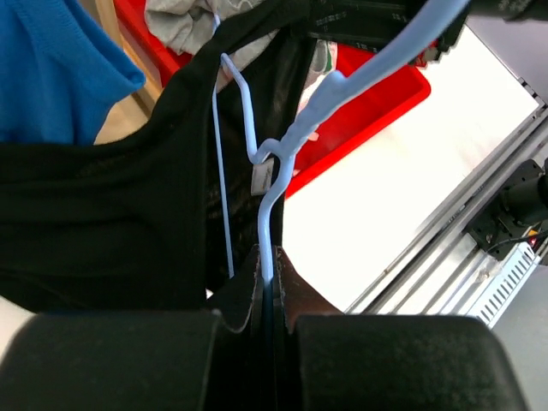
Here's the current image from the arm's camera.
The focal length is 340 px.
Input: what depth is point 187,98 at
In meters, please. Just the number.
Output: 0.214
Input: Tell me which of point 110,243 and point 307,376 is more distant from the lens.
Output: point 110,243
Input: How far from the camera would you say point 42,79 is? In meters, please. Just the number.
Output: 0.197
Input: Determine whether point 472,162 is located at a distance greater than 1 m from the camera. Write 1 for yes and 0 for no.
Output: 0
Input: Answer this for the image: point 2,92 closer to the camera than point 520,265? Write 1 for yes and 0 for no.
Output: 1
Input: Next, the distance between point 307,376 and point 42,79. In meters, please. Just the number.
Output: 0.237
